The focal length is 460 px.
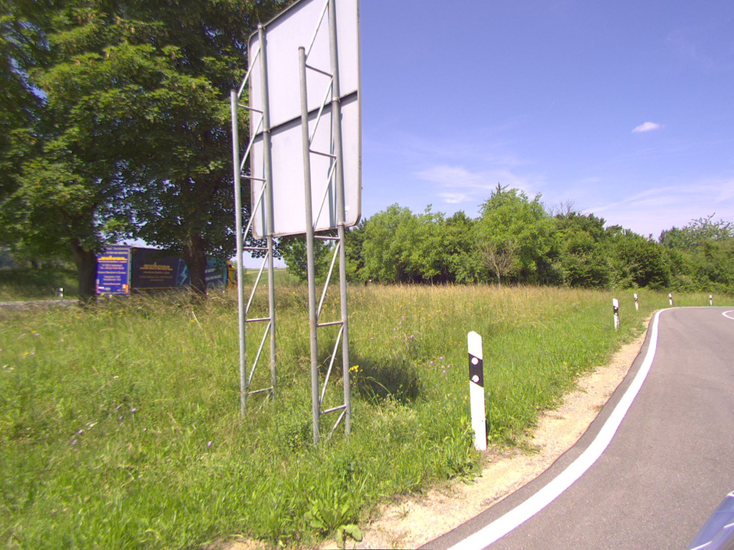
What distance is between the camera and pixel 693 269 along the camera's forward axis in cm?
5519

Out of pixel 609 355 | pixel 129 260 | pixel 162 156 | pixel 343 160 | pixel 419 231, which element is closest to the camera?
pixel 343 160

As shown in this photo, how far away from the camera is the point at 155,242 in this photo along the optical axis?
1703 cm

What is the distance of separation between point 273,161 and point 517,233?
111 feet

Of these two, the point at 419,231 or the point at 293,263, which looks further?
the point at 419,231

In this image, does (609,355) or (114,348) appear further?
(609,355)

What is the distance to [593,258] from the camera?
1656 inches

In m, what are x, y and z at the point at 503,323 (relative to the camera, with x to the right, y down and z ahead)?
(3.72, 1.27, 12.30)

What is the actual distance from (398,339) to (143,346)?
4.13 metres

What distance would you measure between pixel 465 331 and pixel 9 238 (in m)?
14.1

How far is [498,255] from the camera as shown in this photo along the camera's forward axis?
130 feet

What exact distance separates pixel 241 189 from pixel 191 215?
7.61 meters

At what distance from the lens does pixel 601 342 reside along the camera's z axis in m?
9.94

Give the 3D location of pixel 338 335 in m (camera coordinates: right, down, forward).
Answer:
(-0.51, 1.06, 8.35)

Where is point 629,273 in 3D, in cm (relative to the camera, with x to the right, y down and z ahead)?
(2737, -15, 4690)

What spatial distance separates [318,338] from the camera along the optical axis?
768 centimetres

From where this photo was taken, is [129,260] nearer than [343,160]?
No

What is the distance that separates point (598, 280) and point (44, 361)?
43.7m

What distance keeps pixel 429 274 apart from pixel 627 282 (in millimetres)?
20596

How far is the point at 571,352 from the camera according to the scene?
8.83 m

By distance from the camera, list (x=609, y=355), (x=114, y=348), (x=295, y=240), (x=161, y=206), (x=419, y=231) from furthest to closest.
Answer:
1. (x=419, y=231)
2. (x=295, y=240)
3. (x=161, y=206)
4. (x=609, y=355)
5. (x=114, y=348)

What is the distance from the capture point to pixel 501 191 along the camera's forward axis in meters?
45.3

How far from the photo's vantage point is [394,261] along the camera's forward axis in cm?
4875
